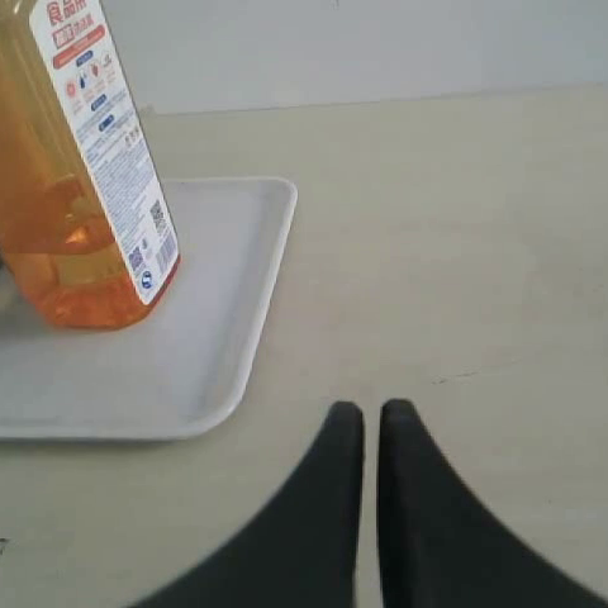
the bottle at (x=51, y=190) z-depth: 33.0 centimeters
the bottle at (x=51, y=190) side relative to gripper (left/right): Left
